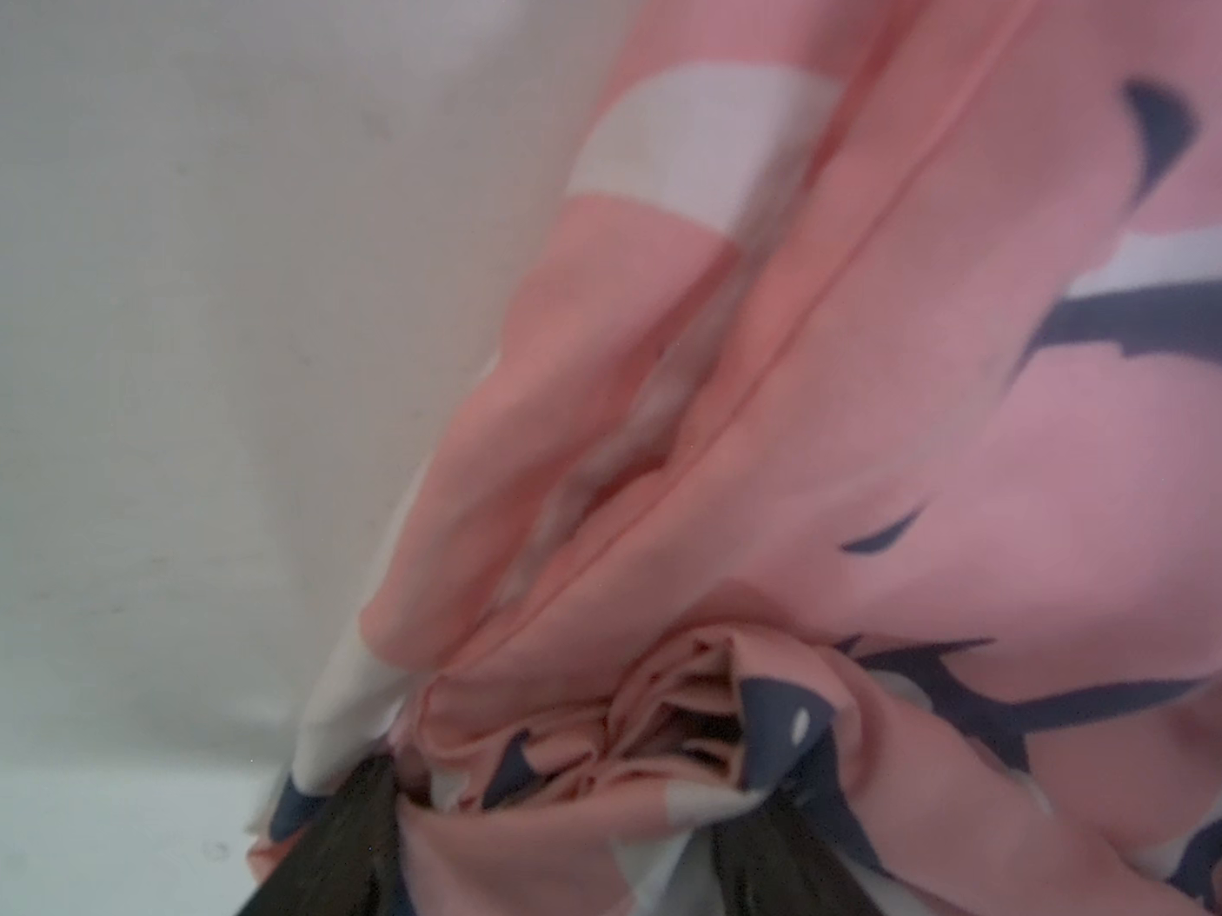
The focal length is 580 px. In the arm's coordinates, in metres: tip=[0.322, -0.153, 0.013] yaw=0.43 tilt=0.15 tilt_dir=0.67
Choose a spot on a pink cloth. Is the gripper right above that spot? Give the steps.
Pink cloth: pixel (908, 506)
Going straight down, the gripper lands at: (562, 780)
Gap right in the picture ≈ 0.045 m
Gap up in the picture ≈ 0.046 m
Picture right, in the arm's axes = (cos(yaw), sin(yaw)) = (cos(0.43), sin(0.43)) = (0.909, 0.417)
Picture up, in the arm's axes = (-sin(yaw), cos(yaw)) = (-0.417, 0.909)
Move = gap right × picture right + gap up × picture up = 0.045 × (0.909, 0.417) + 0.046 × (-0.417, 0.909) = (0.022, 0.061) m
Target = tip + move = (0.322, -0.153) + (0.022, 0.061) = (0.344, -0.092) m
Distance to move = √(0.022² + 0.061²) = 0.065 m
Lined up (within 0.02 m)? 0.065 ≥ 0.02, so no
